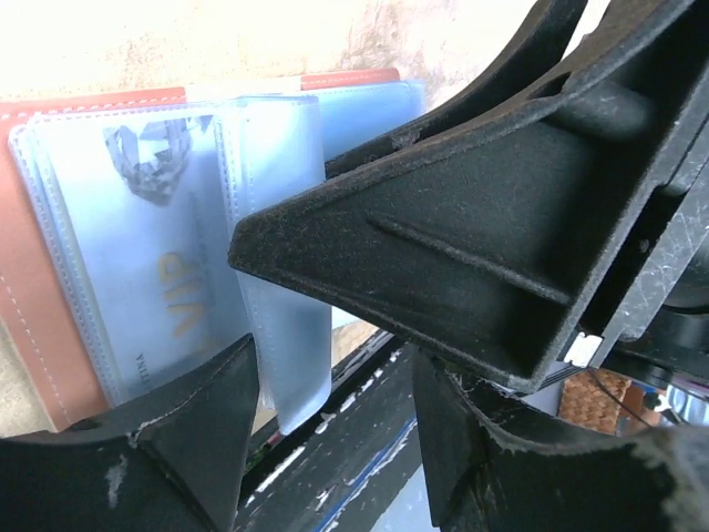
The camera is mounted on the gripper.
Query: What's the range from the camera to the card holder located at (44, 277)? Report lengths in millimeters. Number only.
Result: 107
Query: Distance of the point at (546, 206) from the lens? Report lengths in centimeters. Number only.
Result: 9.5
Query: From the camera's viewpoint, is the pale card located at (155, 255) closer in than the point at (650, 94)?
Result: No.
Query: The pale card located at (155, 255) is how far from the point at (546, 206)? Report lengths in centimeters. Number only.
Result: 10.5
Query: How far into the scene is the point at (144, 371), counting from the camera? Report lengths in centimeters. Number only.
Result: 13.0
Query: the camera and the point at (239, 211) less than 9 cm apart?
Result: No.
